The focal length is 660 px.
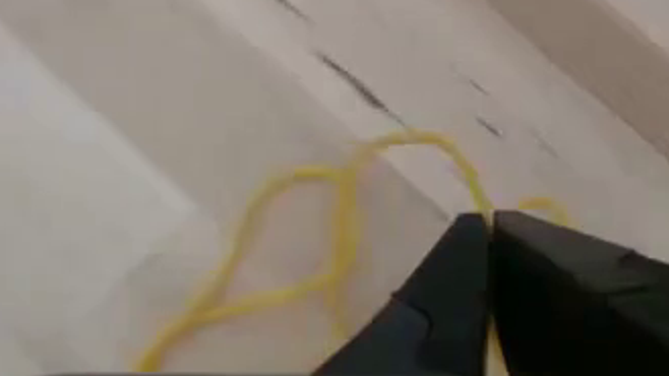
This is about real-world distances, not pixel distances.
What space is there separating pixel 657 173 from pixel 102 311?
0.157 m

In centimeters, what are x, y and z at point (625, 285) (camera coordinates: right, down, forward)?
(3.1, 1.1, 6.8)

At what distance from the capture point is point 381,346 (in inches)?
2.55

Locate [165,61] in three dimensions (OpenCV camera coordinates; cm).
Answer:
(-4.7, -3.6, 19.0)

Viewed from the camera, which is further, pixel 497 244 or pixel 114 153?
pixel 114 153

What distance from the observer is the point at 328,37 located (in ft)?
0.631

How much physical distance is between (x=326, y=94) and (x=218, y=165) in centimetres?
3.6

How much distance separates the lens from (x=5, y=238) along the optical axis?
18.0 centimetres

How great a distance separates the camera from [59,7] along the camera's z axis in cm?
19.2

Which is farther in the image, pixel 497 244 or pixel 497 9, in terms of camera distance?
pixel 497 9

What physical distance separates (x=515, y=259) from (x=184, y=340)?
110 millimetres

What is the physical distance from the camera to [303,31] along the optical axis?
0.632ft

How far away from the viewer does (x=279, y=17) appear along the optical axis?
0.193 meters

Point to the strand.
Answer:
(330, 232)

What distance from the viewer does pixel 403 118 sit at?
18.8cm

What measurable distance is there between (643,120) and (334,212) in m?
0.097

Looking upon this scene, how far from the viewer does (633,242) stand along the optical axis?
0.182 meters
